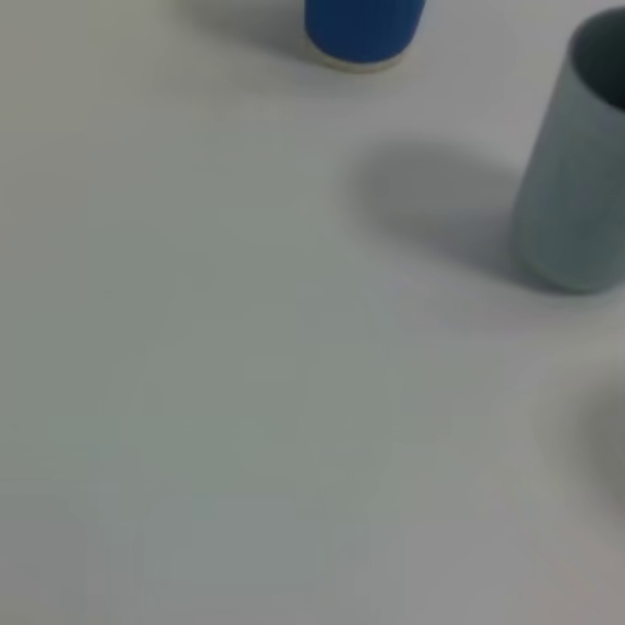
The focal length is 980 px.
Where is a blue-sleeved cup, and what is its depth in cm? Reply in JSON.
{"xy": [363, 36], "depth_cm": 44.2}
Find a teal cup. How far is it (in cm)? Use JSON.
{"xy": [620, 163], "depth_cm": 33.3}
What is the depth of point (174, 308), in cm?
39.2
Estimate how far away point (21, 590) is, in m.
0.32
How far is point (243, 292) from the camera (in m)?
0.40
